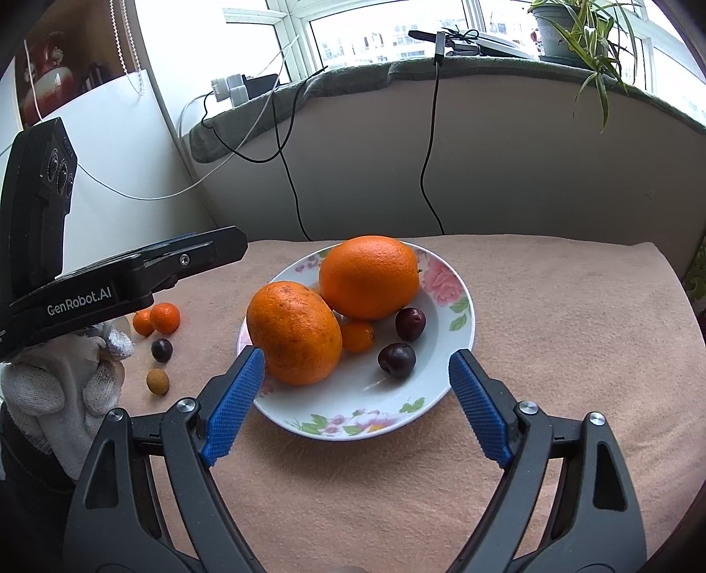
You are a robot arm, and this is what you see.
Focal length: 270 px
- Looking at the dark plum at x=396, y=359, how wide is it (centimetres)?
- about 2.4 centimetres
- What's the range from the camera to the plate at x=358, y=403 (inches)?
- about 6.3 inches
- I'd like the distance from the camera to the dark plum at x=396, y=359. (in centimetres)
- about 16.7 centimetres
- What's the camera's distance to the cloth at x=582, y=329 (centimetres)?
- about 15.8 centimetres
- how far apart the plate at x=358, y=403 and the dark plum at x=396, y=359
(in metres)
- about 0.037 metres
